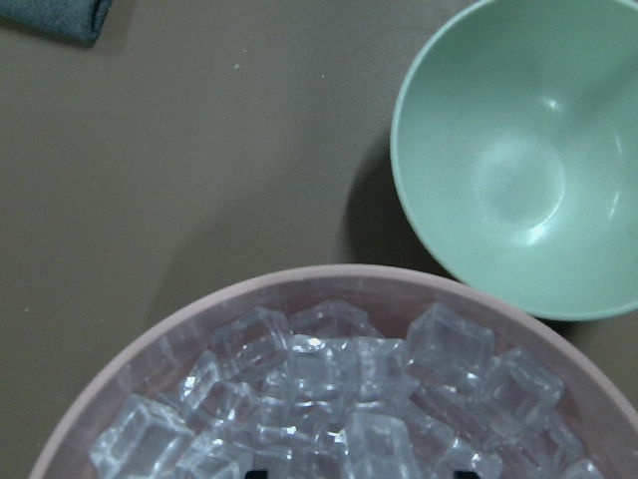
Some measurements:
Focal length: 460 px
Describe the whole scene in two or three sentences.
A round pink container holding many clear cubes fills the bottom of the view, and an empty pale green bowl is at the upper right. Both are on a plain grey-brown surface. A corner of something dark blue-green that looks like cloth shows at the top left.
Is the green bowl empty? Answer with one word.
Yes
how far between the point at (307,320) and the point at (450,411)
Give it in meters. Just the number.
0.059
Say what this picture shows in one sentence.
A pink container full of clear, ice-like cubes sits next to an empty pale green bowl on a grey-brown surface.
